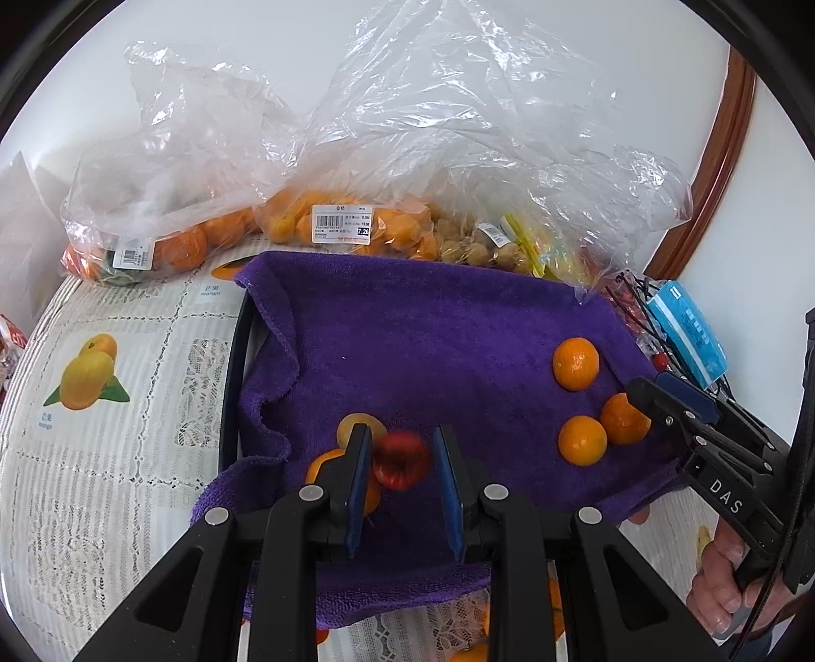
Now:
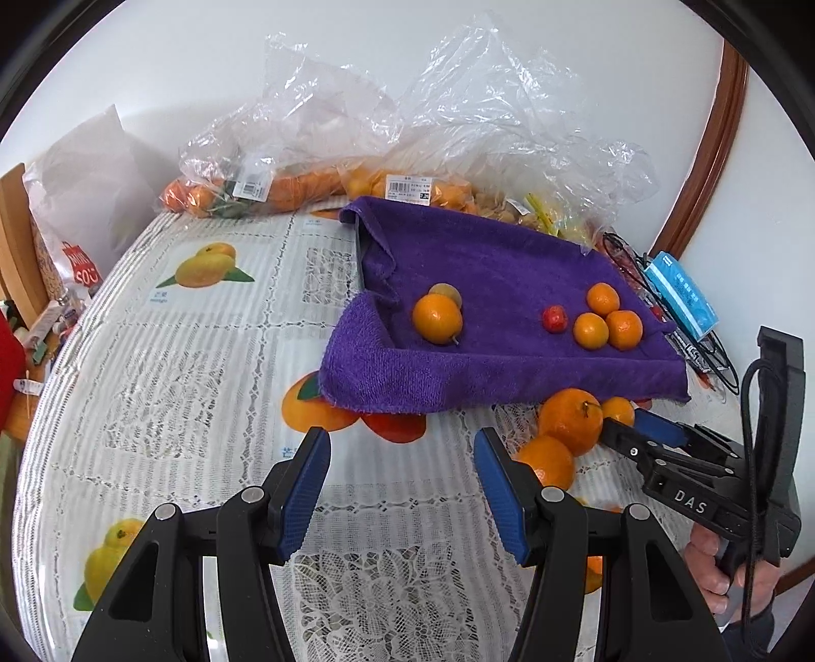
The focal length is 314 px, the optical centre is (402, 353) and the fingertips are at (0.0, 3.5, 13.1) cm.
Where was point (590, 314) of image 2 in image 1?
[582, 417]
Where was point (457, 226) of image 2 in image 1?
[403, 281]
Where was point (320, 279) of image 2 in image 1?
[200, 400]
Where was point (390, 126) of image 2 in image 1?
[287, 146]
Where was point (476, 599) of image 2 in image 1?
out of view
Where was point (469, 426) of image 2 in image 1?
[389, 628]
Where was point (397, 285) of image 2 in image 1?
[298, 407]
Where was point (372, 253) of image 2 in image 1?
[270, 350]
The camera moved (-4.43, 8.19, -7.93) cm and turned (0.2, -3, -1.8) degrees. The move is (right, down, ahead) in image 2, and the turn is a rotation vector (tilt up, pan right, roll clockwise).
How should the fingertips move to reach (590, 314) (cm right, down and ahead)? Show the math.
In image 1: (582, 417)
Lens distortion: too large to triangulate
Depth by eye ≈ 24.4 cm
Right of the camera ≈ 16.9 cm
Down from the camera ≈ -3.5 cm
From the fingertips = (right, down, depth) - fingertips = (16.9, -3.5, 24.4) - (0.0, 3.5, 13.1) = (16.9, -7.0, 11.3) cm
If I closed now, would that point be between the fingertips? no
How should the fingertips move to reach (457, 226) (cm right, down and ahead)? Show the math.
In image 1: (403, 281)
Lens distortion: too large to triangulate
Depth by eye ≈ 31.3 cm
Right of the camera ≈ 5.9 cm
Down from the camera ≈ -13.5 cm
From the fingertips = (right, down, depth) - fingertips = (5.9, -13.5, 31.3) - (0.0, 3.5, 13.1) = (5.9, -17.0, 18.2) cm
If I closed now, would that point be between the fingertips? no
